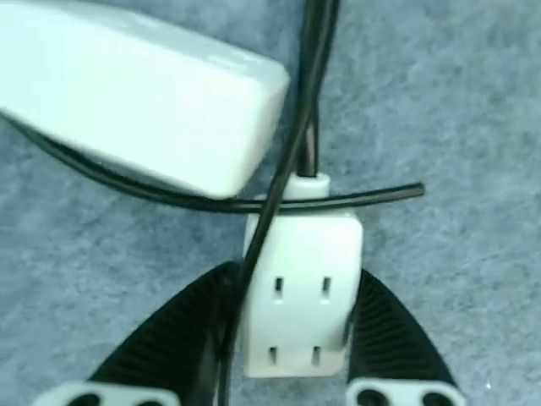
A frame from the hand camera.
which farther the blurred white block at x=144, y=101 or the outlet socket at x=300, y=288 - The outlet socket
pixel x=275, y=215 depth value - 98 mm
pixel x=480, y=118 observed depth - 98 mm
